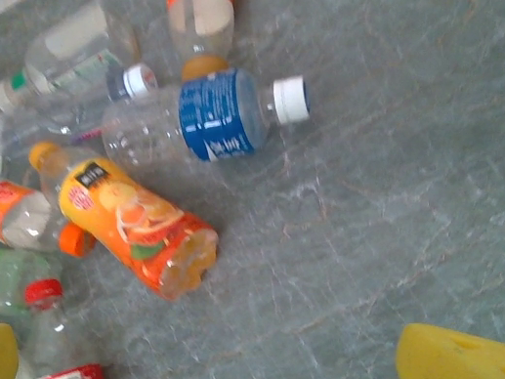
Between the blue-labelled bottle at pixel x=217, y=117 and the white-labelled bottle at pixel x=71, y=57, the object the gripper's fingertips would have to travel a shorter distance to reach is the blue-labelled bottle.
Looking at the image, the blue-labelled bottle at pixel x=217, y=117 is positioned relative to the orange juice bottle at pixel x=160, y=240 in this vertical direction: up.
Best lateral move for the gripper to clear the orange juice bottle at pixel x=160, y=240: right.
